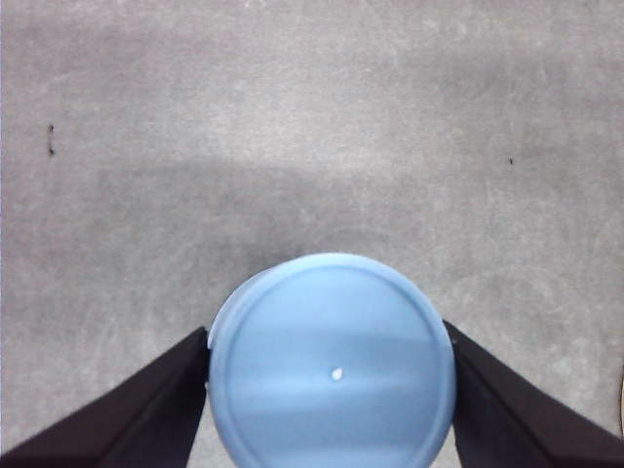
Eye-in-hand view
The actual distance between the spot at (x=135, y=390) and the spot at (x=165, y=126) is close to 159 mm.
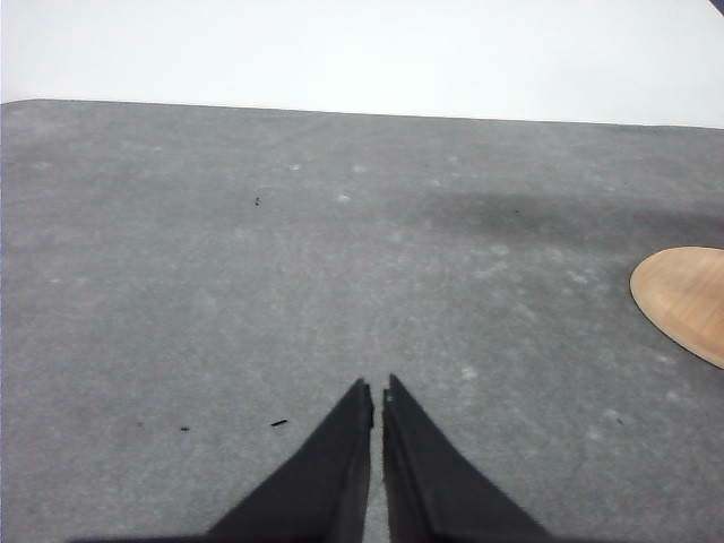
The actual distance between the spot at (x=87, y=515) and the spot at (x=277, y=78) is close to 576 mm.
